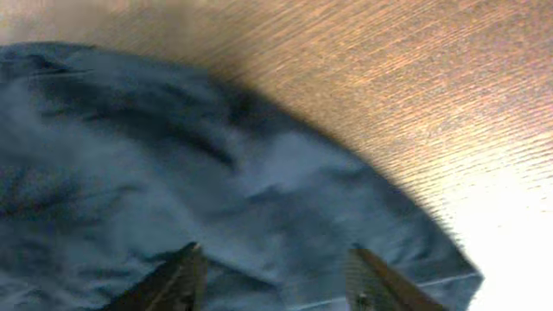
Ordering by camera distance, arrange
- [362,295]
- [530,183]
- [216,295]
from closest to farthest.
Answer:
[362,295], [530,183], [216,295]

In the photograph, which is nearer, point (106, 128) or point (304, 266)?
point (304, 266)

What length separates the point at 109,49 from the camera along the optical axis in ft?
0.785

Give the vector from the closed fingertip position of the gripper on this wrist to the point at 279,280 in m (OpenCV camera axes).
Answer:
(0.004, 0.057, 0.109)

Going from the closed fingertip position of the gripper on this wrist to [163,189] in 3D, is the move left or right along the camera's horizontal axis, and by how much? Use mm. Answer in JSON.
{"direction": "left", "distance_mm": 85}

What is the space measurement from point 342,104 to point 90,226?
238 millimetres

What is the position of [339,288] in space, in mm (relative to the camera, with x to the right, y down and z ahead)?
(45, 93, 193)

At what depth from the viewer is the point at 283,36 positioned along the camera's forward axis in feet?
0.646

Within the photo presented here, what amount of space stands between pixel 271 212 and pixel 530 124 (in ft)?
0.548

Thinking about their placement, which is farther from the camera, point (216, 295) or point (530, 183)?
point (216, 295)

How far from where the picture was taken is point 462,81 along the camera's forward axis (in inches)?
6.66

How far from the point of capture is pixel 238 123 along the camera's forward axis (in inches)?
7.80

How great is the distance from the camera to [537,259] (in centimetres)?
16.9

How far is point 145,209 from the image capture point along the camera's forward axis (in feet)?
0.752

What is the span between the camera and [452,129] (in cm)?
17.4

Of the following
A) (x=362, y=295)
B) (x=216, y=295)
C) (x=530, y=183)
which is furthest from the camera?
(x=216, y=295)

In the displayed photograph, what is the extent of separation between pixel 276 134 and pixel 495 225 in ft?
0.489

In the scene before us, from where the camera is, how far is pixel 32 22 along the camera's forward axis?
260mm

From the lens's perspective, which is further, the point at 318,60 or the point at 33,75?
the point at 33,75

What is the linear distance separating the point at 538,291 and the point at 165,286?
221 mm

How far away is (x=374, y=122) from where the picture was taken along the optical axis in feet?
0.612

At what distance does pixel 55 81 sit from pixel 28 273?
17.9 cm

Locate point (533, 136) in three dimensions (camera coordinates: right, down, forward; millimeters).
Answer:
(152, -10, 162)

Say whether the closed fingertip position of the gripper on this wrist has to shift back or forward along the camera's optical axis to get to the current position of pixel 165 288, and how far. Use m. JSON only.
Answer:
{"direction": "back", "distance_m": 0.030}

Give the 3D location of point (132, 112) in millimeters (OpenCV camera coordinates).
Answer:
(-111, -33, 220)

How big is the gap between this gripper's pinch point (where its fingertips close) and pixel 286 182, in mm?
103

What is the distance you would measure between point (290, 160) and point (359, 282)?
4.56 inches
